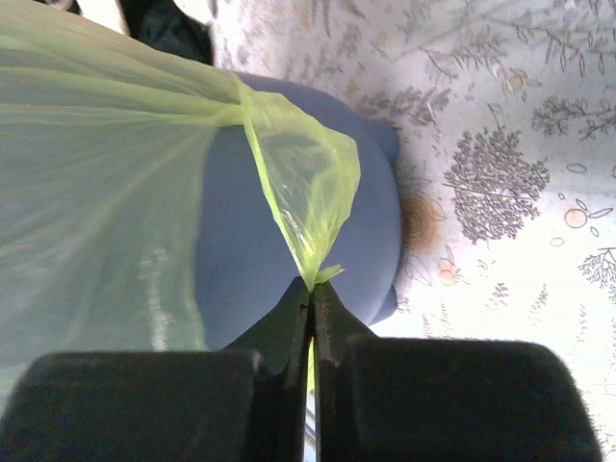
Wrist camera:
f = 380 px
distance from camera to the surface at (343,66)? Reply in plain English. Measured from the camera, the surface at (343,66) is 29 centimeters away.
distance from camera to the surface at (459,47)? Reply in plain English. Measured from the camera, the surface at (459,47) is 21 centimeters away.
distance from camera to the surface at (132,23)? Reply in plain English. Measured from the camera, the surface at (132,23) is 52 centimeters away.
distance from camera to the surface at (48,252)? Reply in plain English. Measured from the camera, the surface at (48,252) is 12 centimeters away.
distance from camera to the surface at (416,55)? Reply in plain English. Measured from the camera, the surface at (416,55) is 23 centimeters away.
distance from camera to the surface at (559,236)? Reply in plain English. Measured from the camera, the surface at (559,236) is 18 centimeters away.
